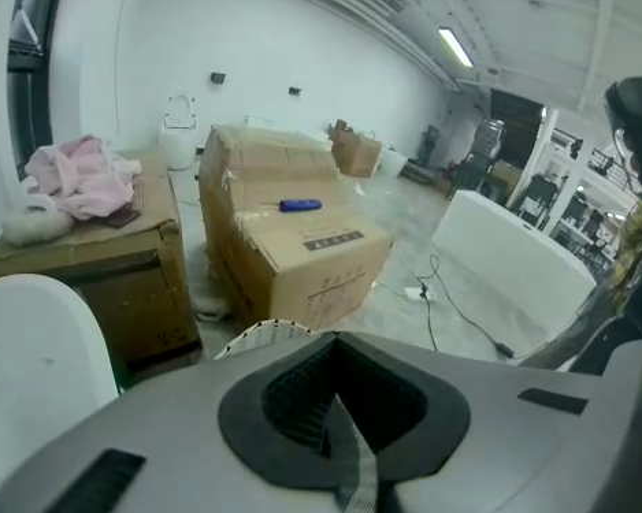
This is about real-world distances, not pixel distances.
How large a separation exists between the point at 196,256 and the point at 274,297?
817 mm

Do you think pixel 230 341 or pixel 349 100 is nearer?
pixel 230 341

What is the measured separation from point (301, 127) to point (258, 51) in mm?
1380

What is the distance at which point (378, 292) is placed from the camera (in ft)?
4.10

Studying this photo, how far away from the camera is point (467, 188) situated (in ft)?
12.40

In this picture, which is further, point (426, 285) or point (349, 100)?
point (349, 100)

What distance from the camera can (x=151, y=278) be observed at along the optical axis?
0.41 meters

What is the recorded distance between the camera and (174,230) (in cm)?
41.4

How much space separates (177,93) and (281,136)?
6.935 feet

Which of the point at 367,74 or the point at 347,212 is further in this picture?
the point at 367,74

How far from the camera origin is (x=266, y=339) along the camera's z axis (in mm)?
451

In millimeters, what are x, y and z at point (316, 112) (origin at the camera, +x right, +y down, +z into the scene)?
(-89, -2437, 3037)

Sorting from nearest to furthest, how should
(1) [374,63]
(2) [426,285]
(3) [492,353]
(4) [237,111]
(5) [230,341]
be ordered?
1. (5) [230,341]
2. (3) [492,353]
3. (2) [426,285]
4. (4) [237,111]
5. (1) [374,63]

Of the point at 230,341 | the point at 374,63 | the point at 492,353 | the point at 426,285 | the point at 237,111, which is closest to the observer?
the point at 230,341

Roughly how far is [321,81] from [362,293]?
3.48m

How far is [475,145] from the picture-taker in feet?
11.85

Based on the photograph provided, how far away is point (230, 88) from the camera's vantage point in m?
2.15

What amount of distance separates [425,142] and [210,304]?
635.5 cm

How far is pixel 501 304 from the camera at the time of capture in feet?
4.57

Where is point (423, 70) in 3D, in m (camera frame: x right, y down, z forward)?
(2.404, -4.327, 3.403)

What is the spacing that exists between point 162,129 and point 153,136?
1.595 feet

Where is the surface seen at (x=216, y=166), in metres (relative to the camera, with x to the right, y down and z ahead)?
(-0.413, -0.347, 0.723)

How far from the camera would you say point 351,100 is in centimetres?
317.8
